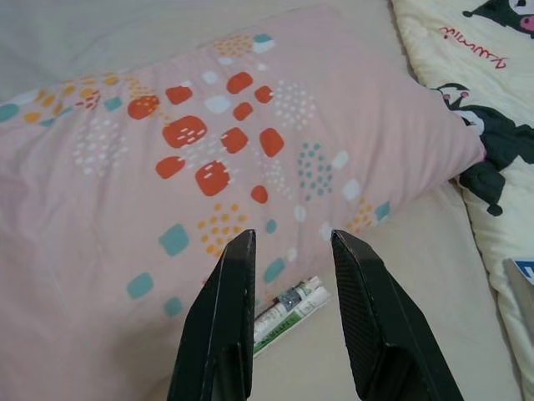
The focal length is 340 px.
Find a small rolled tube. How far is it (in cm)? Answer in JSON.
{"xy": [292, 311], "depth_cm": 39.0}
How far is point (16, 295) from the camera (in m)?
0.287
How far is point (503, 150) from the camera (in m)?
0.517
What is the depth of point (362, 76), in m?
0.448
